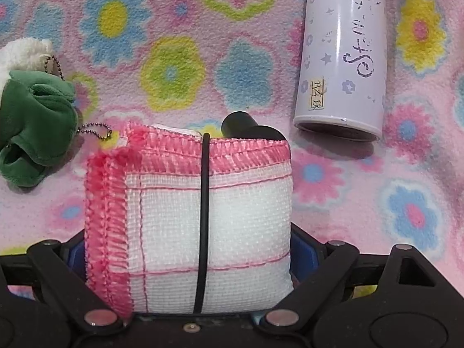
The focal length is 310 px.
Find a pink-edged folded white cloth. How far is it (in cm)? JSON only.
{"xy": [189, 216], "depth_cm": 9.6}
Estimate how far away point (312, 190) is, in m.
0.17
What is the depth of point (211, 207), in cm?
9.8
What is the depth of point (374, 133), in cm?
17.0
